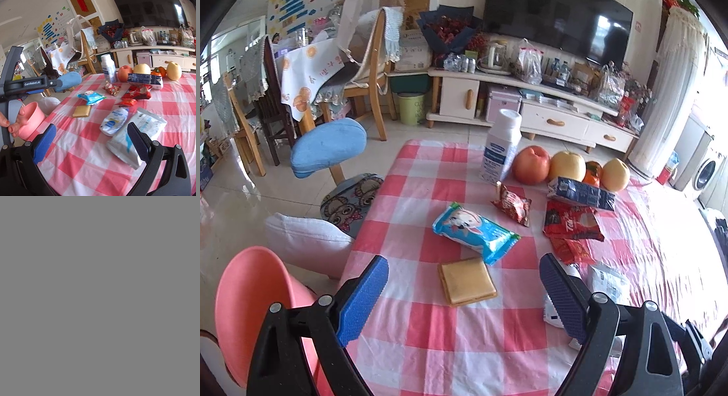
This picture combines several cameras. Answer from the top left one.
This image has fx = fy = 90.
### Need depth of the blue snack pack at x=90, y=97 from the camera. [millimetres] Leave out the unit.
324

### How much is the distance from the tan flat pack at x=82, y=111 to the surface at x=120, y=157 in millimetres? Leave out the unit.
204

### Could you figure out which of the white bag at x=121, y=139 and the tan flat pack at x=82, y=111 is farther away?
tan flat pack

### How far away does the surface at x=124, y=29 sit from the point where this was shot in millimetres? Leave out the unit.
1181

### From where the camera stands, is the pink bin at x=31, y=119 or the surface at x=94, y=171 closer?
surface at x=94, y=171

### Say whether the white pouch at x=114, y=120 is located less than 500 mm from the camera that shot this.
yes

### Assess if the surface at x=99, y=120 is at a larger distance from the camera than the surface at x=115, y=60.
no

